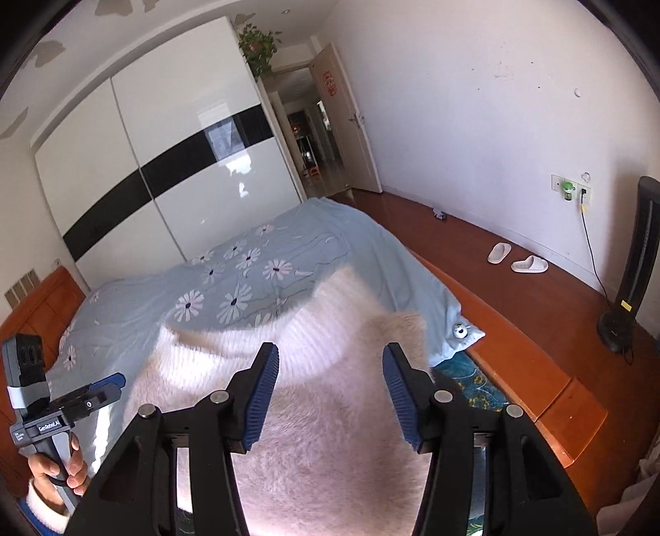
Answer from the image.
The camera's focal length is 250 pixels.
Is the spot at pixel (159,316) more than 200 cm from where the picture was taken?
nope

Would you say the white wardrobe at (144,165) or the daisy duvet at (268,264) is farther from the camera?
the white wardrobe

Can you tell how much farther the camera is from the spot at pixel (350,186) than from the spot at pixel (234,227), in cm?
179 cm

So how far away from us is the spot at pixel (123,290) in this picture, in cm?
134 cm

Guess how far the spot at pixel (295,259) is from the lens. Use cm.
98 cm

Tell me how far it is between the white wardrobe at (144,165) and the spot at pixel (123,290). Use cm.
94 cm

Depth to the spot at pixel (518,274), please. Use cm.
118 cm

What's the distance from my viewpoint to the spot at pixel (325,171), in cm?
416 cm

